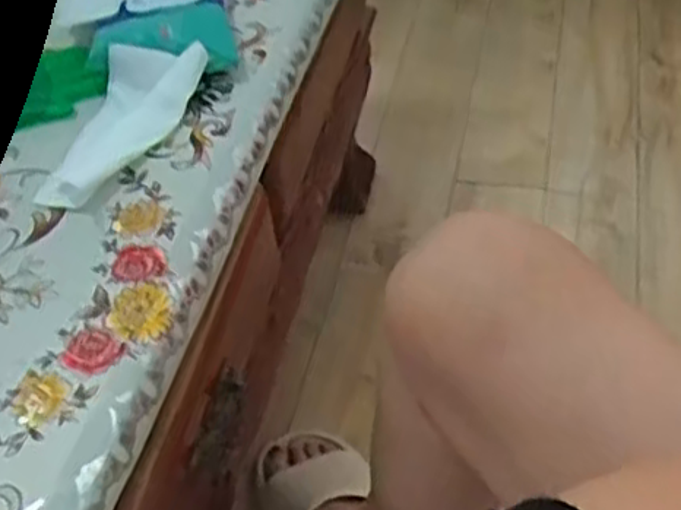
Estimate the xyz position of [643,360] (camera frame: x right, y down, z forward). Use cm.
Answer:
(15.3, 5.3, 44.3)

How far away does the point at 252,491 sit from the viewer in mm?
934

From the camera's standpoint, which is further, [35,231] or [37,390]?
[35,231]

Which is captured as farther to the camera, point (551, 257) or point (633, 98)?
point (633, 98)

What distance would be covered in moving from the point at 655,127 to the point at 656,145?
3.0 centimetres

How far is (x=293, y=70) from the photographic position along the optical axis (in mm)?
685

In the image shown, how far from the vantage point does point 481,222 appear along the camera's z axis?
1.529ft

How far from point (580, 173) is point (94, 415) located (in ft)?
2.76

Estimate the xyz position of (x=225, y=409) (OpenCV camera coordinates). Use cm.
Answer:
(-8.1, 11.0, 63.2)

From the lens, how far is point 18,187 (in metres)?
0.60

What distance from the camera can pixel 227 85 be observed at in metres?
0.65

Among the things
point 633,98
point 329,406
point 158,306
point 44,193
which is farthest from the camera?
point 633,98

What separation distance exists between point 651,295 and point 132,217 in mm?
681

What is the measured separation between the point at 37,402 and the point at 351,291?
654mm

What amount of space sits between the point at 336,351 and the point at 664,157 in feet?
1.73

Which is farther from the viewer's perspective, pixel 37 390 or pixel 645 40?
pixel 645 40

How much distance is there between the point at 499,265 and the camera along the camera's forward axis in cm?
44.4

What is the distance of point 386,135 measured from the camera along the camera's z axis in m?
1.14

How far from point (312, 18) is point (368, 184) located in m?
0.43

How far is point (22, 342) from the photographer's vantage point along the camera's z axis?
1.681 feet

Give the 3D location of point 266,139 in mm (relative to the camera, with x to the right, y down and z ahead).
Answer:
(-54, -85, 649)

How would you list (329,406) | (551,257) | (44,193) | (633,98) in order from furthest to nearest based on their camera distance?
(633,98) → (329,406) → (44,193) → (551,257)

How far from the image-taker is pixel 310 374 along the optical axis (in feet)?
3.49
